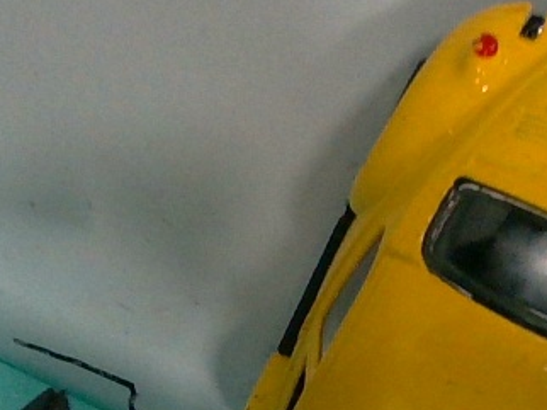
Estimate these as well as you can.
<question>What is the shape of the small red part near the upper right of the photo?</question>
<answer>The small red part is round.</answer>
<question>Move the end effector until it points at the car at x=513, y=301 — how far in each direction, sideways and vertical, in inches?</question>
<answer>Right by 0.7 inches / up by 1.1 inches</answer>
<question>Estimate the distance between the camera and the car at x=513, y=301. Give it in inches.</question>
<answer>2.9 inches</answer>
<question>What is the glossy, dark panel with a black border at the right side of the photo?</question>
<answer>It is a window of a toy car.</answer>
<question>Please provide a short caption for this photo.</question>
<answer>Yellow toy car on a pale surface</answer>
